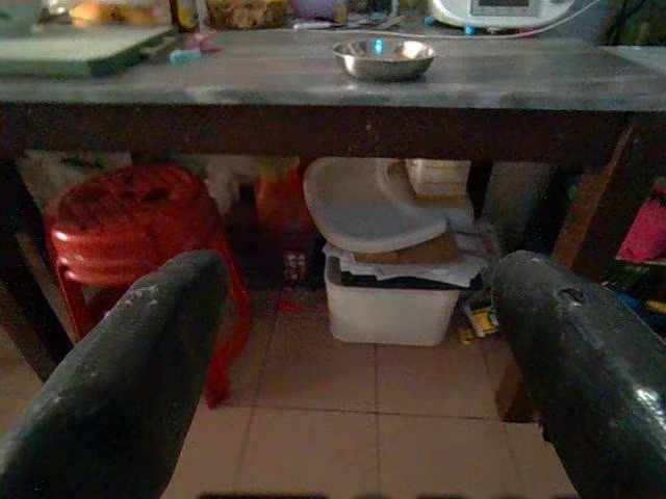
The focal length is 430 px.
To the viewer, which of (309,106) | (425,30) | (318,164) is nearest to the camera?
(309,106)

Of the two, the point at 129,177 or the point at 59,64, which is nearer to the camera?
the point at 59,64

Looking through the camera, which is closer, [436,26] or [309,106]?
[309,106]

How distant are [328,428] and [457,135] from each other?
2.250 ft

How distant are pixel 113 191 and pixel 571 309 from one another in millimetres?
901

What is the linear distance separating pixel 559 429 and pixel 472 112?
50.9 cm

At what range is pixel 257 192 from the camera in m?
1.157

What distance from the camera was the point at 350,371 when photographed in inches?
41.36

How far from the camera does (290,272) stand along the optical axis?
4.106 feet

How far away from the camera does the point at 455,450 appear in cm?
89.4

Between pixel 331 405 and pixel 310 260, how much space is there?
1.362 ft

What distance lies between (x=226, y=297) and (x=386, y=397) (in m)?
0.962

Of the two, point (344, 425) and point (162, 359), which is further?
point (344, 425)

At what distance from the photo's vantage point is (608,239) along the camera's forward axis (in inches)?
24.73

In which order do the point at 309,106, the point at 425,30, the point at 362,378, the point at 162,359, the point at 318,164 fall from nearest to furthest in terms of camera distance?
the point at 162,359 → the point at 309,106 → the point at 425,30 → the point at 362,378 → the point at 318,164

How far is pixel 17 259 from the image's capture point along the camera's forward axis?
2.598ft

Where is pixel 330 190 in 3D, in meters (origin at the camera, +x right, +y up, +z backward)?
(-0.028, 0.150, -1.133)

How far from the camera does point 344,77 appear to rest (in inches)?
21.23

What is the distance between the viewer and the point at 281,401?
0.983m

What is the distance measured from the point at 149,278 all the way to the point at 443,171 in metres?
1.062

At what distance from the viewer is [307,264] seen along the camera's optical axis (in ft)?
4.042

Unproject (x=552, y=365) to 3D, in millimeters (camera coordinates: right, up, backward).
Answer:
(37, -21, -75)

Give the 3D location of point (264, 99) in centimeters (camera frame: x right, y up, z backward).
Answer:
(-8.9, 17.3, -49.6)
